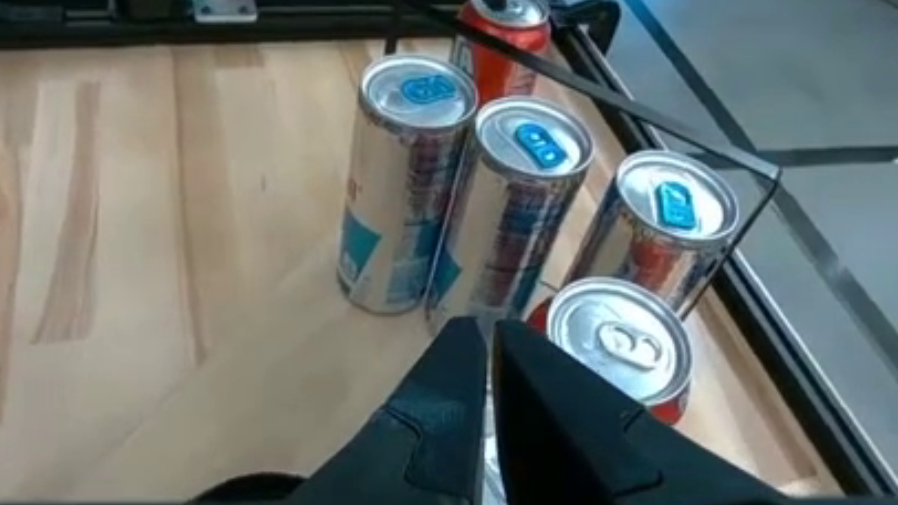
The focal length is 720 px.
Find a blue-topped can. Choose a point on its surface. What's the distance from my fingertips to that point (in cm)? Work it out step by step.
Where the fingertips would meet: at (501, 356), depth ≈ 10.9 cm
Blue-topped can: at (666, 218), depth ≈ 28.7 cm
Forward = object depth - fingertip depth = 28.7 - 10.9 = 17.8 cm
Right of the fingertips ≈ 8.3 cm
Down from the fingertips ≈ -2.5 cm
Distance = √(forward² + right² + down²) = √(17.8² + 8.3² + (-2.5)²) = 19.8 cm
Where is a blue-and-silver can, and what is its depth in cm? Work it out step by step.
Location: (416, 91)
Edges: (349, 171), (450, 197)
Size in pixels = √((450 - 349)² + (197 - 171)²) = 104 px
Actual size ≈ 4.8 cm
Depth = focal length × actual size / size in pixels = 720 × 4.8 / 104 = 33.2 cm
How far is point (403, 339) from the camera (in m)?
0.387
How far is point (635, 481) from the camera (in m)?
0.061
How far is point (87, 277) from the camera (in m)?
0.434
